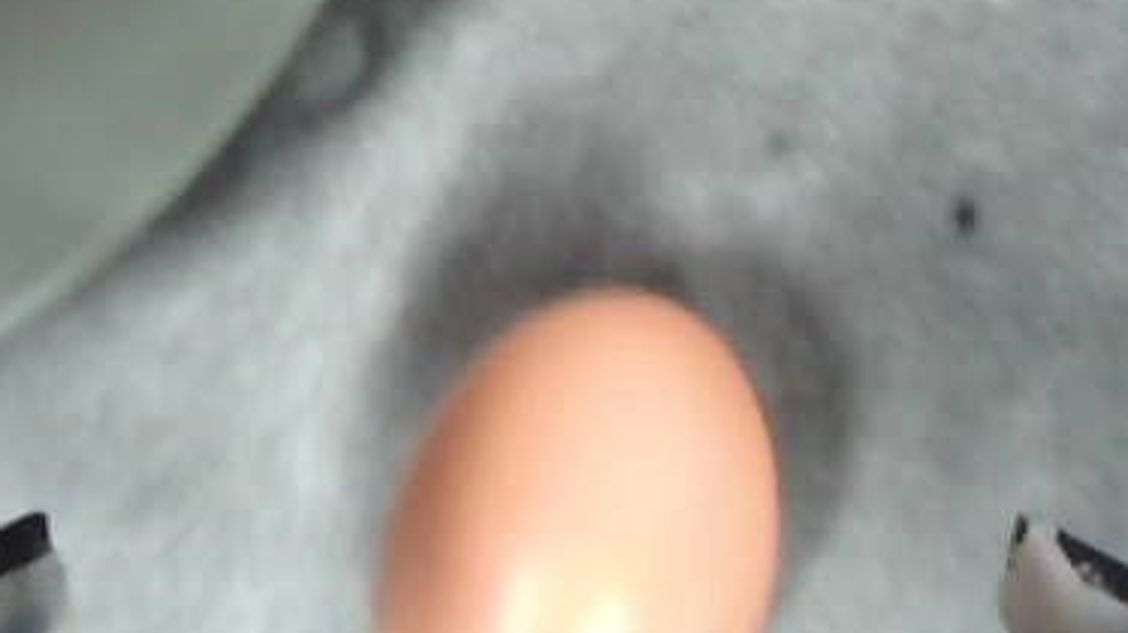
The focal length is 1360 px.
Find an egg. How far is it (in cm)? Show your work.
Pixel: (580, 547)
Opposite edges: (393, 503), (762, 626)
Span in pixels = √((762 − 393)² + (626 − 503)²) = 389 px
Physical span ≈ 4.3 cm
Depth = focal length × physical span ÷ span in pixels = 1360 × 4.3 ÷ 389 = 15.0 cm
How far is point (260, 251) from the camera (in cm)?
18.3
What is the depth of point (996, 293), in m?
0.169
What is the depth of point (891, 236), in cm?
17.1
